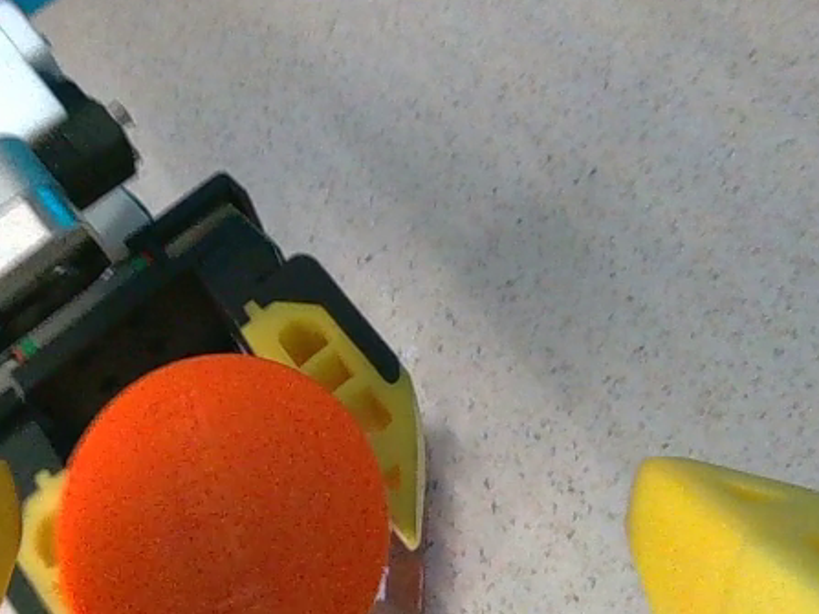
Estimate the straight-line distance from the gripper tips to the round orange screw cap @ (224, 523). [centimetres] ~1.7 cm
